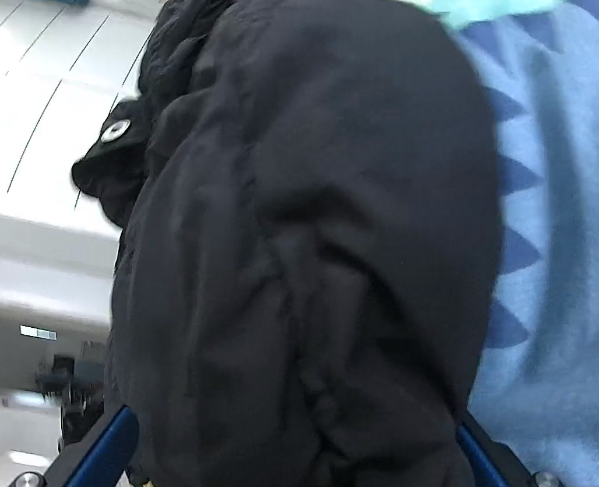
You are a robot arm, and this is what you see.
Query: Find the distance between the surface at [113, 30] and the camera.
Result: About 1541 mm.
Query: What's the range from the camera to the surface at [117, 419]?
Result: About 88 mm.
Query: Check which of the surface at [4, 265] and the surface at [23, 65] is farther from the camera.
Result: The surface at [4, 265].
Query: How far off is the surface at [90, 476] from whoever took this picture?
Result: About 65 mm.
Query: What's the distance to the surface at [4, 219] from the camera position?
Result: About 1023 mm.
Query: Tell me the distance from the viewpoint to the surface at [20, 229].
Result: About 1110 mm.
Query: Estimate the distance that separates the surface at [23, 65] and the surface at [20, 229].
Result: About 819 mm.
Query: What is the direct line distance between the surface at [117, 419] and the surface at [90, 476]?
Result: About 24 mm.
